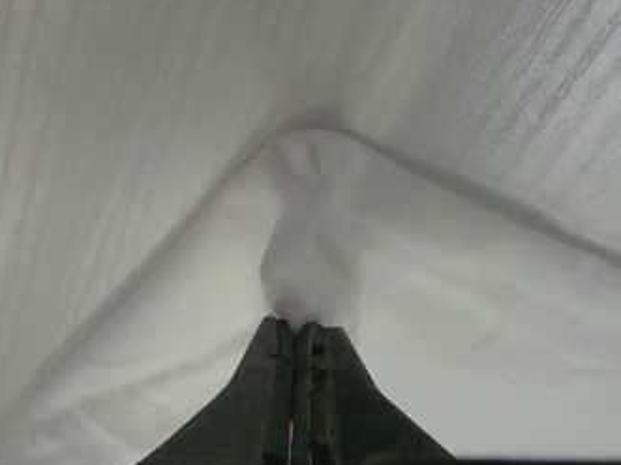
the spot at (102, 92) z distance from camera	14.5 centimetres
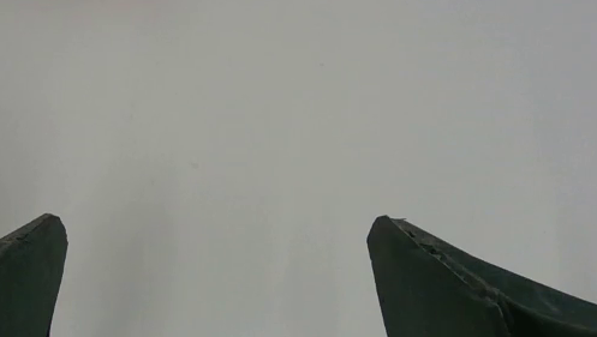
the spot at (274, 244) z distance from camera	35.6 centimetres
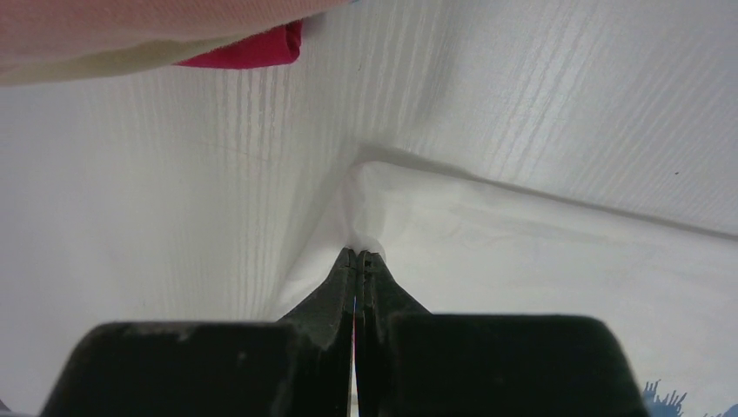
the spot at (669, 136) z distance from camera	15.3 centimetres
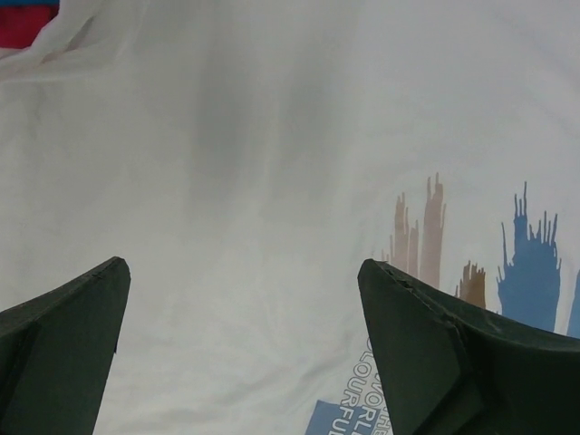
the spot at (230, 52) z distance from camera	19.3 centimetres
